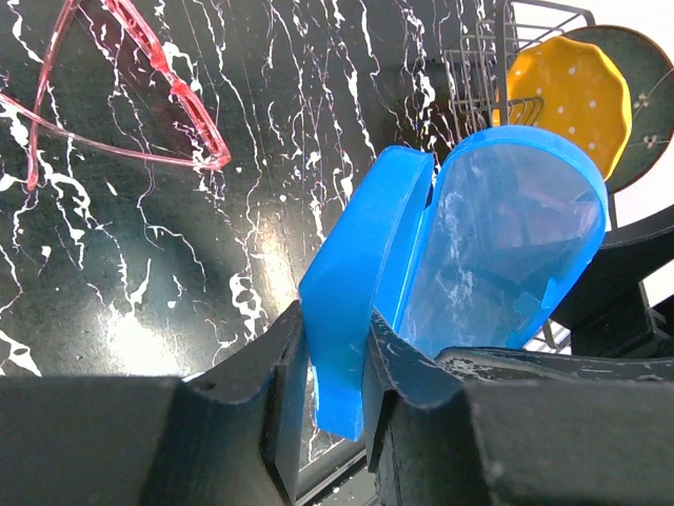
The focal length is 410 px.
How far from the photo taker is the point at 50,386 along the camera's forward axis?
33 mm

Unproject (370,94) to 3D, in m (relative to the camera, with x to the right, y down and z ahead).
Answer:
(0.035, -0.179, 0.452)

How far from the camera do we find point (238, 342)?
1.166ft

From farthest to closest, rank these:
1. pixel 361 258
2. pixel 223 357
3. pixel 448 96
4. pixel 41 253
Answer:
pixel 448 96, pixel 223 357, pixel 41 253, pixel 361 258

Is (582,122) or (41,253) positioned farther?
(582,122)

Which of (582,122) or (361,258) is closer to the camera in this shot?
(361,258)

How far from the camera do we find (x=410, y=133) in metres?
0.493

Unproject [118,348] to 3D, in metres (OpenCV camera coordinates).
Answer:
(-0.160, 0.066, 0.296)

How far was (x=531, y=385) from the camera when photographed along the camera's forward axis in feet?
0.110

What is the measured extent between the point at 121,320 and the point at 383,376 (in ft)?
0.902

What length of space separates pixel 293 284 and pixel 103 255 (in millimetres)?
162

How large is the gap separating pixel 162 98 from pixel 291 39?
145 millimetres

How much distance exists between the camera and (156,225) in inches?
12.32

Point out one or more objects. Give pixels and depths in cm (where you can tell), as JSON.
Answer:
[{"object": "opened blue case", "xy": [421, 265]}, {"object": "sunglasses", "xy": [174, 94], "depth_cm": 32.0}]

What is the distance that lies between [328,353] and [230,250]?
247 millimetres

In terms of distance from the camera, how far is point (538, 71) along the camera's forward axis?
0.509 m

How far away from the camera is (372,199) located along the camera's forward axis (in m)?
0.123

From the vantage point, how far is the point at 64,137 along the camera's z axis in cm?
27.6
